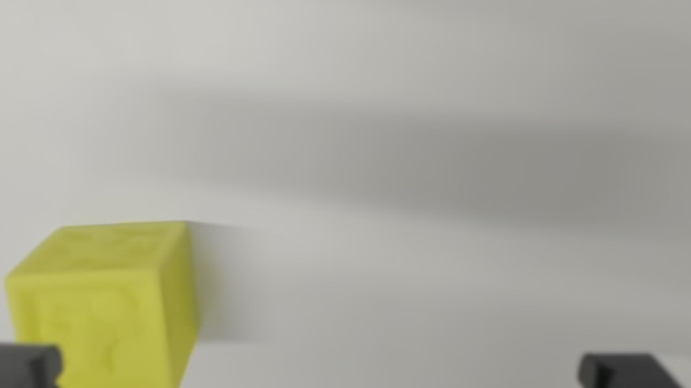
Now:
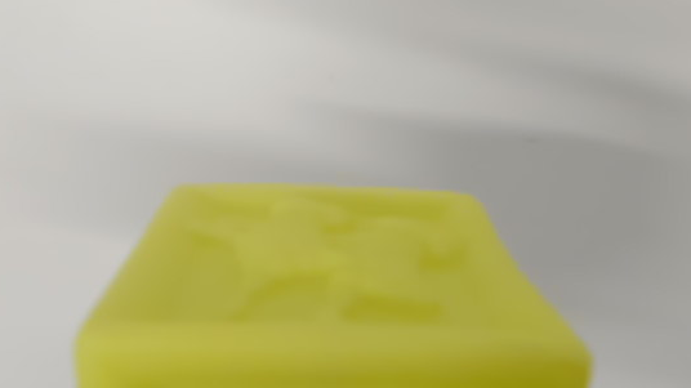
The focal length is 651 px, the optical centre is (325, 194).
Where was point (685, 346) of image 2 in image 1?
[421, 384]
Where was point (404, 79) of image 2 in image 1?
[169, 206]
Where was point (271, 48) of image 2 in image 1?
[65, 193]
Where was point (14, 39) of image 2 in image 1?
out of view
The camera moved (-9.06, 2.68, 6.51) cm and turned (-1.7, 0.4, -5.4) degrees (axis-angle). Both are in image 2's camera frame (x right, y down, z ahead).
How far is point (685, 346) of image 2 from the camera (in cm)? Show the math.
Same point in image 1: (421, 384)
Lens distortion: small
With the camera's turn undone = (421, 384) rotated by (1.7, -0.4, 5.4) degrees = (398, 371)
Disparity in x = 398 - 685 = -287 px
Pixels from centre = 398 - 325 = 73 px
Depth = (focal length · move right - pixels from centre · move ahead) / disparity = (651 · (-9.06) - 73 · 6.51) / (-287) = (-5898.06 - 475.23) / (-287) = -6373.29 / (-287) = 22.2 cm
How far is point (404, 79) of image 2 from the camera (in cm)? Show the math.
Same point in image 1: (169, 206)
Lens distortion: small
With the camera's turn undone = (169, 206) rotated by (1.7, -0.4, 5.4) degrees = (165, 172)
Disparity in x = 165 - 404 = -239 px
Pixels from centre = 165 - 325 = -160 px
Depth = (focal length · move right - pixels from centre · move ahead) / disparity = (651 · (-9.06) - (-160) · 6.51) / (-239) = (-5898.06 - (-1041.6)) / (-239) = -4856.46 / (-239) = 20.3 cm
